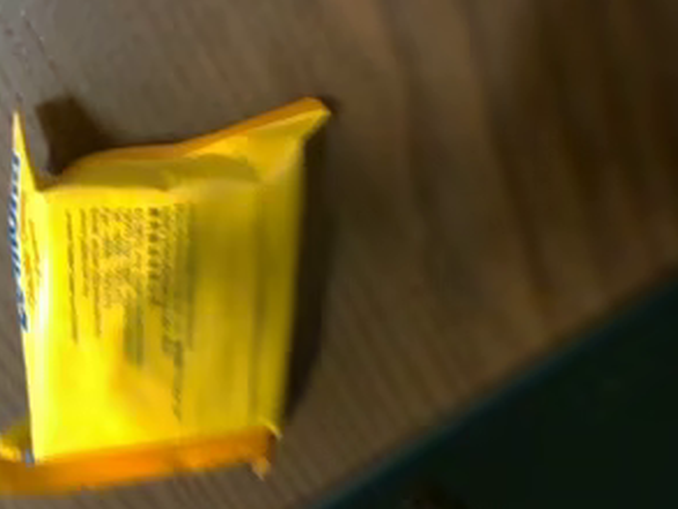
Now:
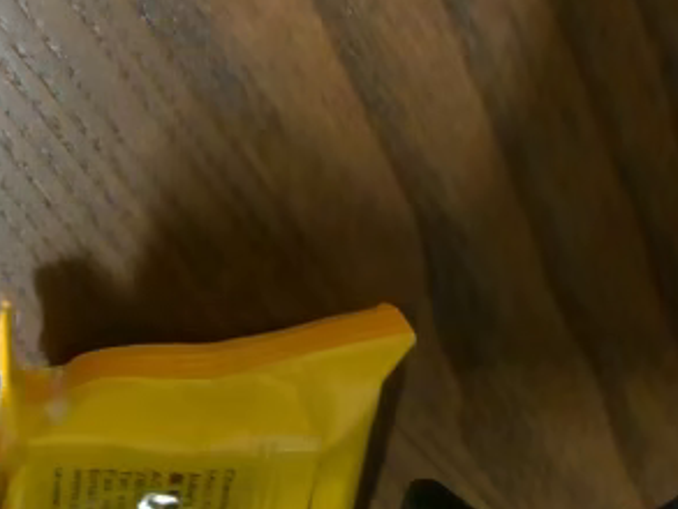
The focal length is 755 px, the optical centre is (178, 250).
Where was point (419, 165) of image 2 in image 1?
[405, 31]
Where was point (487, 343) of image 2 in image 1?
[440, 182]
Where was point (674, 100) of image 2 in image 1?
[592, 5]
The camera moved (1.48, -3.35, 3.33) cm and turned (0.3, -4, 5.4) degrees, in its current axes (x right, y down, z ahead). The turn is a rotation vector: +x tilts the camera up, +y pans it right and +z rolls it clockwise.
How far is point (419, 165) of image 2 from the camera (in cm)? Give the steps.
Same point in image 1: (405, 31)
Lens distortion: small
Without the rotation = (405, 31) rotated by (-0.3, 4, -5.4) degrees = (441, 7)
Parallax in y = 7 − 165 = -158 px
Pixels from centre = 7 − 250 = -243 px
Depth = (focal length × move down − pixels from centre × move ahead) ÷ parallax = (755 × (-3.35) − (-243) × 3.33) ÷ (-158) = (-2529.25 − (-809.19)) ÷ (-158) = -1720.06 ÷ (-158) = 10.9 cm
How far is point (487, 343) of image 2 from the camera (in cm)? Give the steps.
Same point in image 1: (440, 182)
Lens distortion: small
Without the rotation = (440, 182) rotated by (-0.3, 4, -5.4) degrees = (493, 157)
Parallax in y = 157 − 343 = -186 px
Pixels from centre = 157 − 250 = -93 px
Depth = (focal length × move down − pixels from centre × move ahead) ÷ parallax = (755 × (-3.35) − (-93) × 3.33) ÷ (-186) = (-2529.25 − (-309.69)) ÷ (-186) = -2219.56 ÷ (-186) = 11.9 cm
